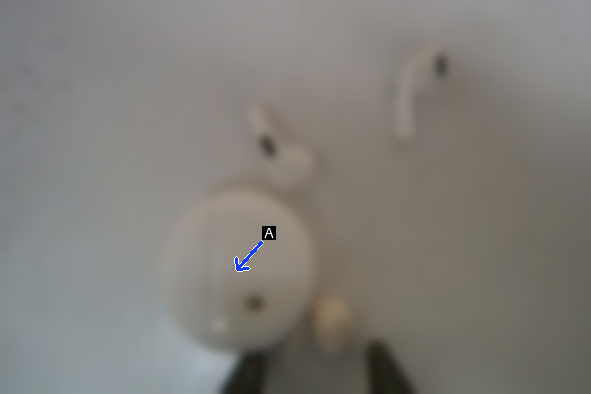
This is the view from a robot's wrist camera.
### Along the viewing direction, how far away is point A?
~0.081 metres

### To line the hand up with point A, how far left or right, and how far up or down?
Left: 0.024 metres, up: 0.035 metres

